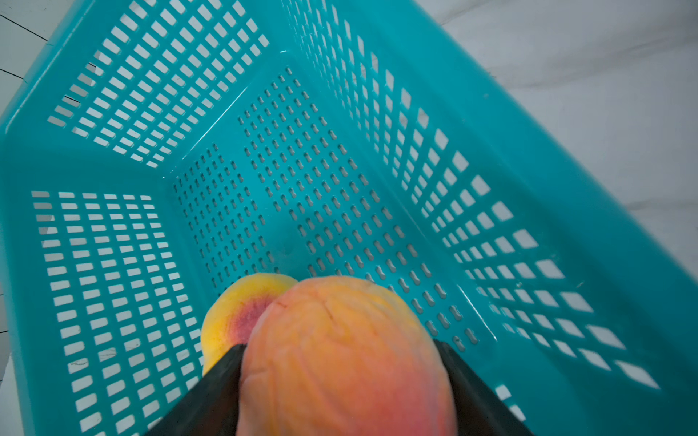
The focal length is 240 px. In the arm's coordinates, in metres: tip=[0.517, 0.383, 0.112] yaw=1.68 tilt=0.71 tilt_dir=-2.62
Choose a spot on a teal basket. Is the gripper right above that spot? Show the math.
Teal basket: at (529, 189)
Going straight down, the gripper lands at: (341, 357)
Error right in the picture ≈ 0.061 m
Error up in the picture ≈ 0.053 m
Picture right, in the arm's axes = (cos(yaw), sin(yaw)) = (cos(1.68), sin(1.68)) = (-0.109, 0.994)
Picture up, in the arm's axes = (-sin(yaw), cos(yaw)) = (-0.994, -0.109)
Move = error right × picture right + error up × picture up = 0.061 × (-0.109, 0.994) + 0.053 × (-0.994, -0.109) = (-0.059, 0.055) m
New position = tip + move = (0.517, 0.383) + (-0.059, 0.055) = (0.458, 0.438) m
Length of the move = √((-0.059)² + 0.055²) = 0.081 m
Lined up (within 0.02 m)? 0.081 ≥ 0.02, so no
